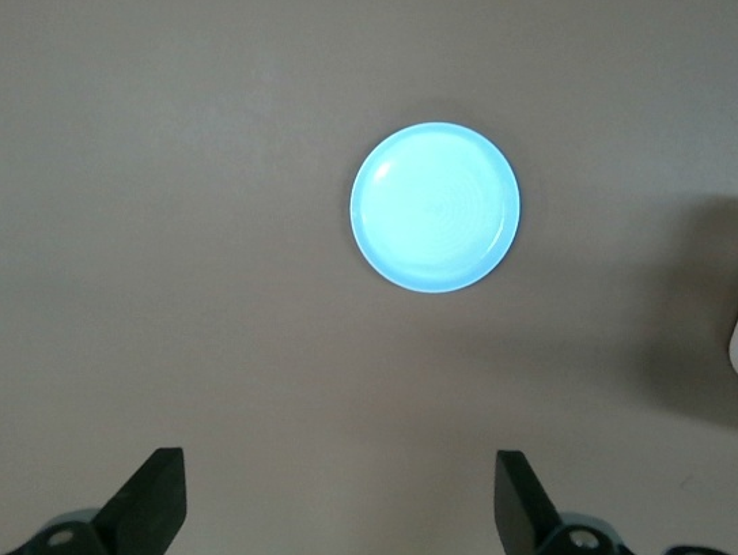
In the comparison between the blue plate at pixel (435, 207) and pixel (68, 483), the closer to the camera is the blue plate at pixel (435, 207).
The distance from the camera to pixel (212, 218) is 24.5 inches.
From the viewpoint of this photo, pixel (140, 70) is 23.7 inches away.
